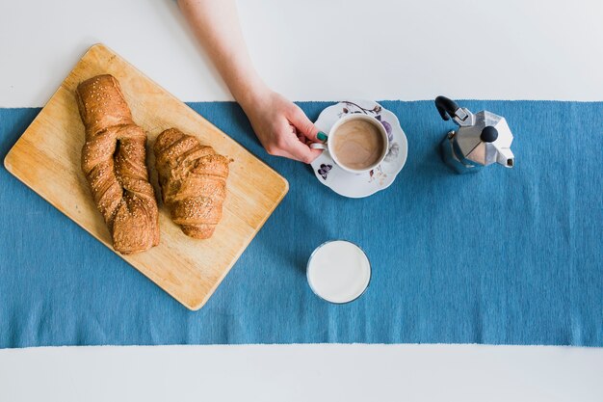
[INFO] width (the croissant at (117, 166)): 8.5 centimeters
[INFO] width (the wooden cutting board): 22.8 centimeters
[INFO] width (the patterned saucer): 14.0 centimeters
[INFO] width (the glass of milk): 8.9 centimeters
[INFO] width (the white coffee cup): 8.2 centimeters
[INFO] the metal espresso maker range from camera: 91.0 centimeters
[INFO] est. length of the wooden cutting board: 34.9 centimeters
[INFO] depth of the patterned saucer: 98.4 centimeters
